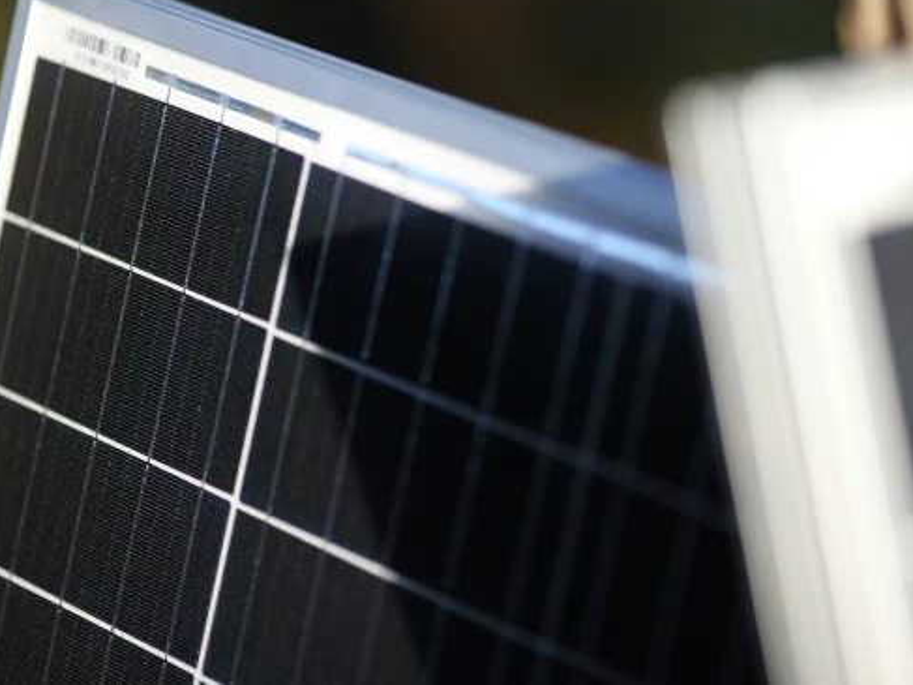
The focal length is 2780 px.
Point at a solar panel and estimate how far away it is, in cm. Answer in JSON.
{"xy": [310, 381], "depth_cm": 139.2}
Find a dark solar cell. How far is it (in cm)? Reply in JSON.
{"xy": [177, 194], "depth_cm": 145.8}
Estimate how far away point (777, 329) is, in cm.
106.2
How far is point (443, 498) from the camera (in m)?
1.343
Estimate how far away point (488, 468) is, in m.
1.327
